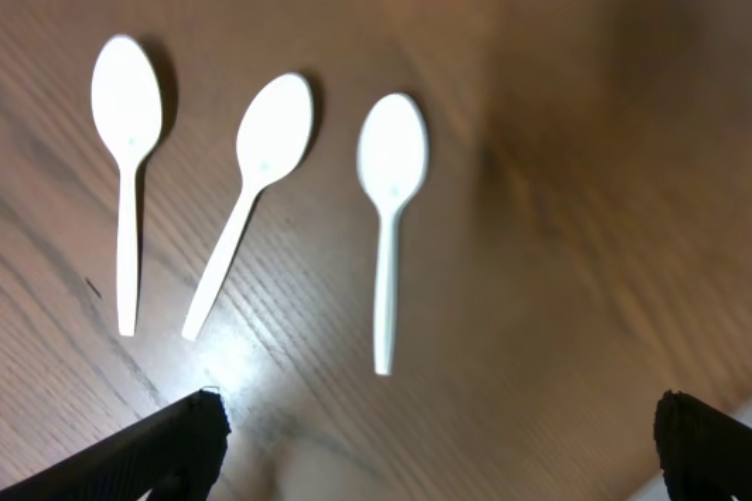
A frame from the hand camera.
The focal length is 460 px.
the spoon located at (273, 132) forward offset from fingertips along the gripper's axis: 20 cm
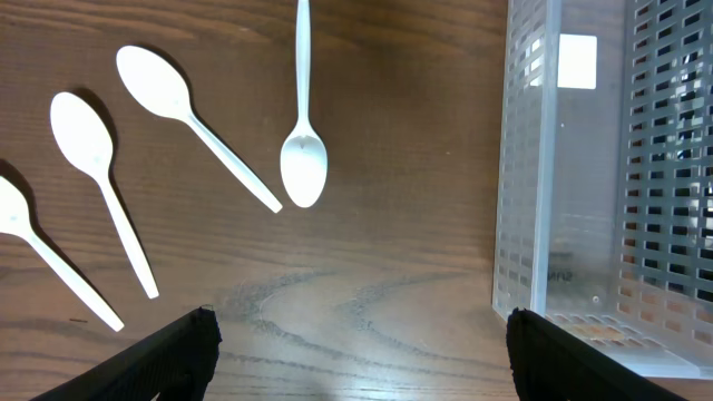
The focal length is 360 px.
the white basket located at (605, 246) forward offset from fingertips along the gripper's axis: 19 cm
